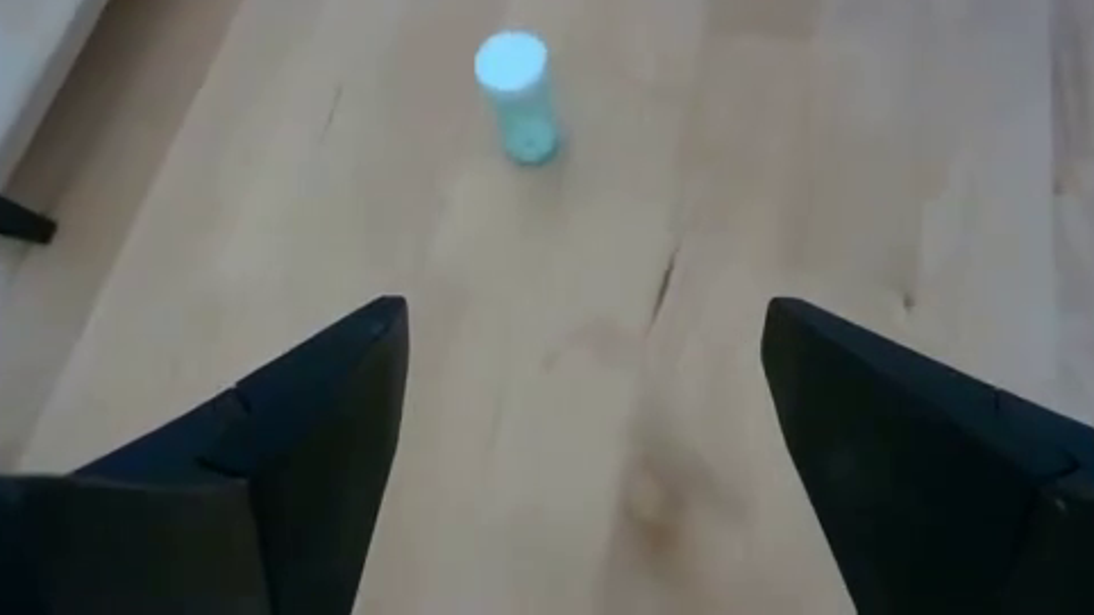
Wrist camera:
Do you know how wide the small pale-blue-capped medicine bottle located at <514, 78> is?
Something like 0.9 in.
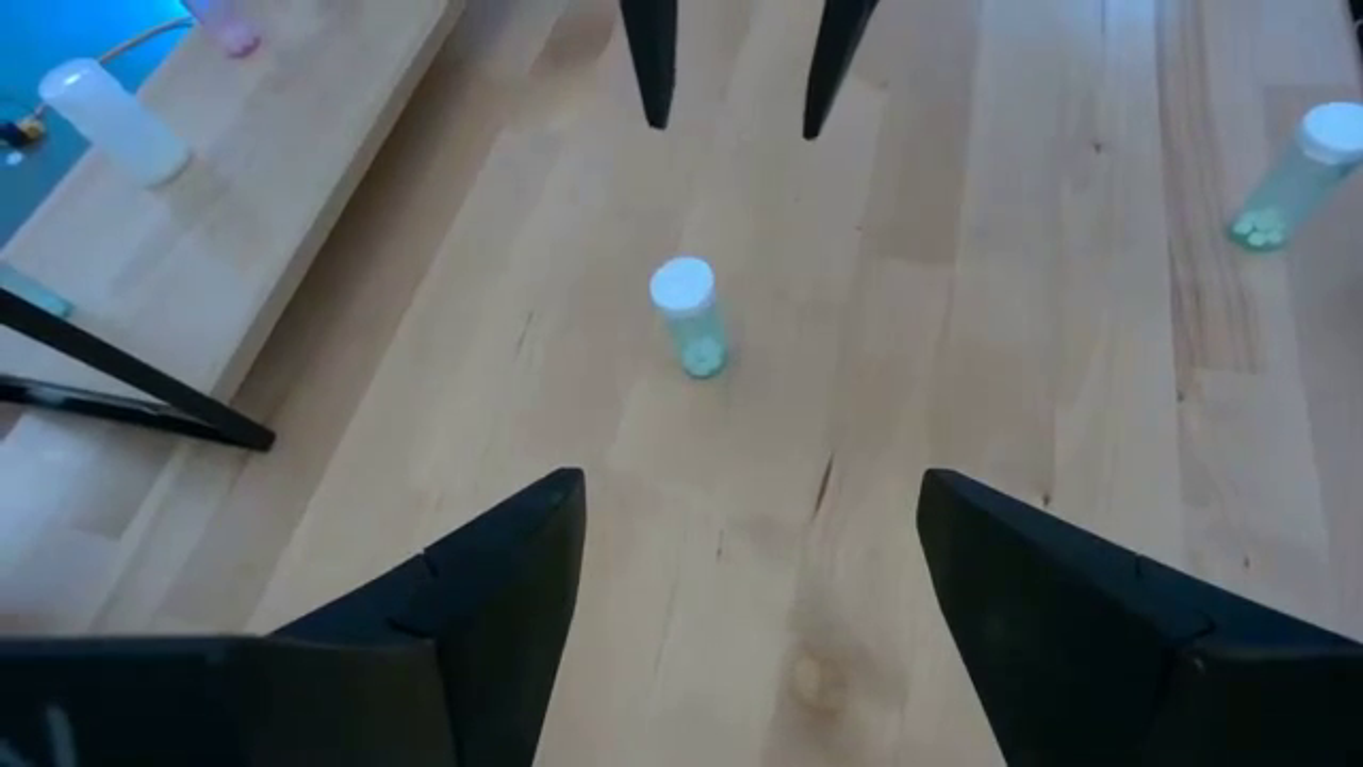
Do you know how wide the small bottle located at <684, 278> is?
Something like 0.9 in.
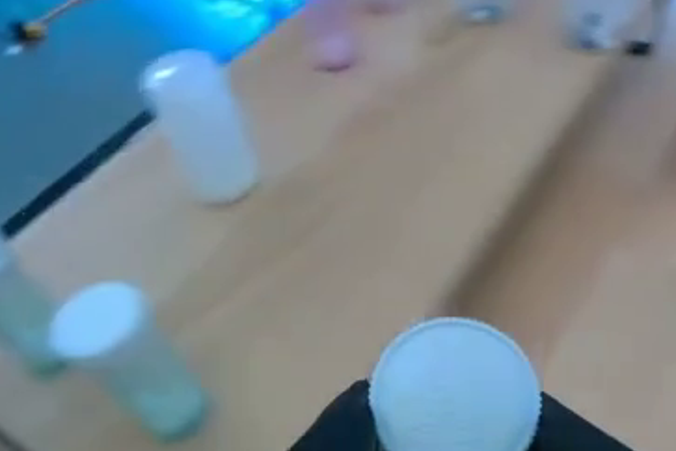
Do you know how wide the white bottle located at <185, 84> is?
Something like 1.3 in.
